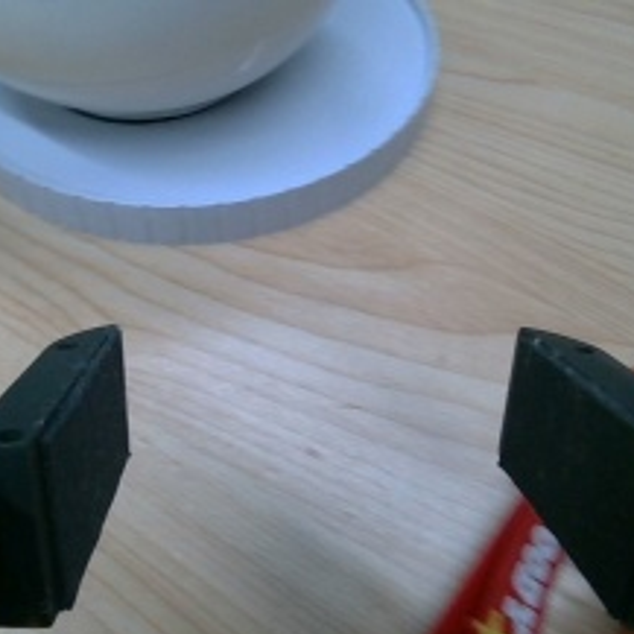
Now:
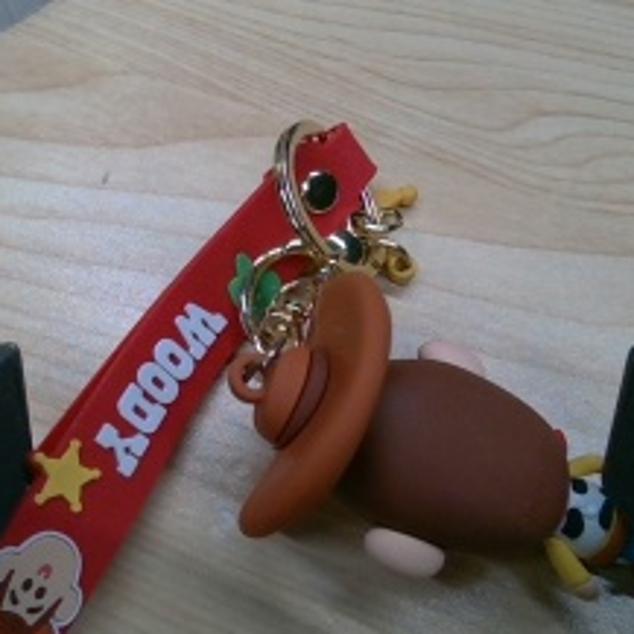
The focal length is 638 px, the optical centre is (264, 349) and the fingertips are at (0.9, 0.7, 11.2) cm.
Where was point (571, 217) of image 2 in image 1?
out of view
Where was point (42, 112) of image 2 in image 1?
[380, 290]
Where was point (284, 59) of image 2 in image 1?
[579, 267]
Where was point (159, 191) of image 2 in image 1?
[487, 377]
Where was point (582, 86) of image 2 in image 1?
out of view
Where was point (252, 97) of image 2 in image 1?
[556, 300]
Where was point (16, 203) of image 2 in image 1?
[370, 372]
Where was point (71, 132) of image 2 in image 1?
[407, 313]
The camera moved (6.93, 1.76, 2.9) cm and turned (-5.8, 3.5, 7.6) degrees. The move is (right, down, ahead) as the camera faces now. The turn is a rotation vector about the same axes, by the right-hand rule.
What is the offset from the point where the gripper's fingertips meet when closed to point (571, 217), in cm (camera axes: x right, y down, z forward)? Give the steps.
Match in image 1: out of view, so can't triangulate
Depth by eye ≈ 13.3 cm
Right of the camera = (x - centre x) * depth / focal length = (571 - 264) * 13.3 / 638 = 6.4 cm
Down from the camera = (y - centre y) * depth / focal length = (217 - 349) * 13.3 / 638 = -2.8 cm
Offset = (right, down, depth) - fingertips = (6.4, -2.8, 13.3) - (0.9, 0.7, 11.2) = (5.5, -3.5, 2.1) cm
Is that point where the fingertips would close? no
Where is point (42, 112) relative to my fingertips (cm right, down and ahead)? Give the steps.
Match in image 1: (380, 290)
Lens distortion: small
Corrected for the turn = (380, 290) rotated by (5.8, -3.5, -7.6) degrees = (329, 213)
Parallax in x = 329 - 42 = 287 px
Pixels from centre = 329 - 264 = 65 px
Depth = (focal length * move right - pixels from centre * move ahead) / parallax = (638 * 6.93 - 65 * 2.9) / 287 = (4421.34 - 188.5) / 287 = 4232.84 / 287 = 14.7 cm
Right of the camera = (x - centre x) * depth / focal length = (42 - 264) * 14.7 / 638 = -5.1 cm
Down from the camera = (y - centre y) * depth / focal length = (112 - 349) * 14.7 / 638 = -5.5 cm
Offset = (right, down, depth) - fingertips = (-5.1, -5.5, 14.7) - (0.9, 0.7, 11.2) = (-6.0, -6.2, 3.5) cm
Is that point where the fingertips would close? no
